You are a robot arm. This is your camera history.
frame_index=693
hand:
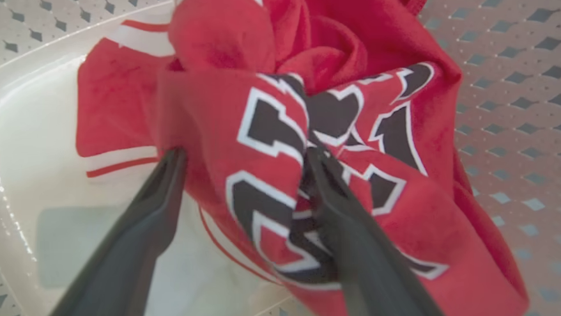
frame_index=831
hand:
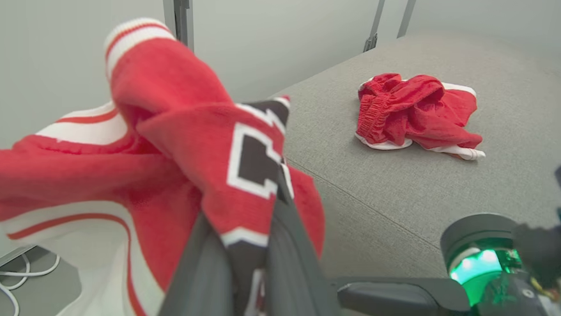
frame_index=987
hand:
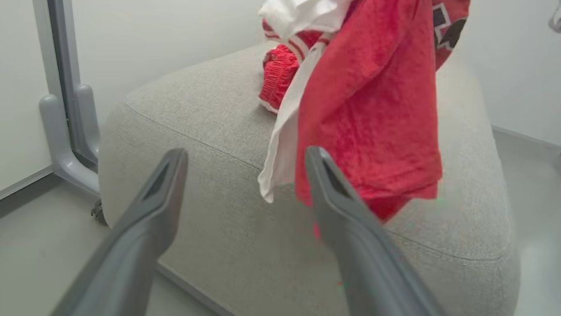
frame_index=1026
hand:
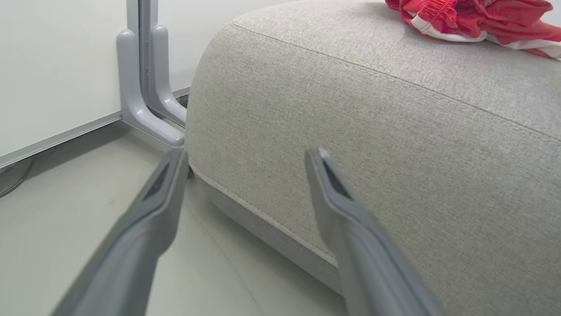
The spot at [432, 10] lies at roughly 30.1 cm from the camera.
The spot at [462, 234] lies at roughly 28.3 cm from the camera.
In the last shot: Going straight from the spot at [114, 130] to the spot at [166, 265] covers 37.6 cm.
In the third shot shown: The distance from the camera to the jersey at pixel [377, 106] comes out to 22.1 cm.
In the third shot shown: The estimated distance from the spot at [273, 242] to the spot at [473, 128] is 36.9 cm.
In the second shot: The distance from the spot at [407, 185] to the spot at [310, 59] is 86.4 cm.
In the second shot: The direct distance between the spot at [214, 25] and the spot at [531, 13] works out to 109.0 cm.
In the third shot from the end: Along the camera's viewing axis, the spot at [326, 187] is 45.3 cm out.
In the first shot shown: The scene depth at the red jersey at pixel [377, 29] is 14.4 cm.
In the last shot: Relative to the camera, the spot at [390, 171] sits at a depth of 29.6 cm.
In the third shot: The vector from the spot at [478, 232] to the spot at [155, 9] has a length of 79.6 cm.
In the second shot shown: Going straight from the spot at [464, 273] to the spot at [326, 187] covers 29.7 cm.
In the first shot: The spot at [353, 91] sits 12.4 cm from the camera.
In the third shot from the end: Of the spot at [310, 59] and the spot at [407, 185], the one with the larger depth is the spot at [310, 59].
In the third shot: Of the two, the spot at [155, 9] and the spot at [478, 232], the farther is the spot at [155, 9].
